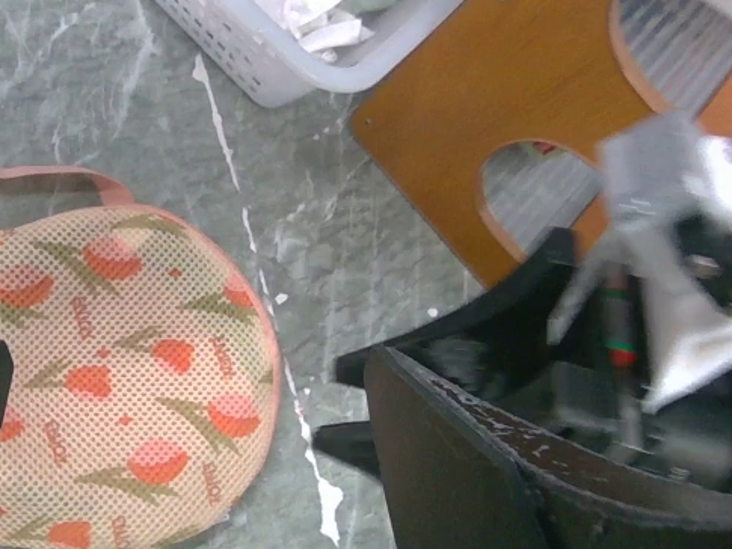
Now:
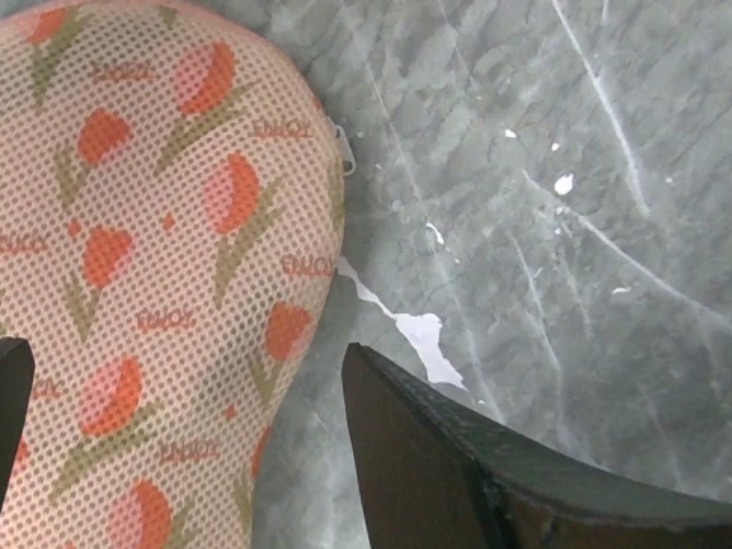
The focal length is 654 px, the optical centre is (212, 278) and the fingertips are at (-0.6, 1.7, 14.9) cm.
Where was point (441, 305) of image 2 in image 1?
[347, 486]
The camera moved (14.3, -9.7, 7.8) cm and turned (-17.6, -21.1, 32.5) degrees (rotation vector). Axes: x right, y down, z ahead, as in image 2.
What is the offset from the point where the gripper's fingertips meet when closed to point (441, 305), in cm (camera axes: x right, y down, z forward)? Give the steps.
In image 1: (347, 486)
Lens distortion: small
Corrected for the turn = (347, 486) rotated by (17.6, 21.1, -32.5) degrees = (664, 111)
Disparity in x = 664 - 441 = 223 px
Pixels from centre = 664 - 212 = 452 px
Depth = (focal length × move right - pixels from centre × move ahead) / disparity = (654 × 14.3 - 452 × 7.8) / 223 = (9352.2 - 3525.6) / 223 = 5826.6 / 223 = 26.1 cm
Right of the camera = (x - centre x) × depth / focal length = (441 - 212) × 26.1 / 654 = 9.1 cm
Down from the camera = (y - centre y) × depth / focal length = (305 - 278) × 26.1 / 654 = 1.1 cm
From the fingertips = (right, down, depth) - fingertips = (9.1, 1.1, 26.1) - (-0.6, 1.7, 14.9) = (9.7, -0.6, 11.2) cm
Between the fingers? no
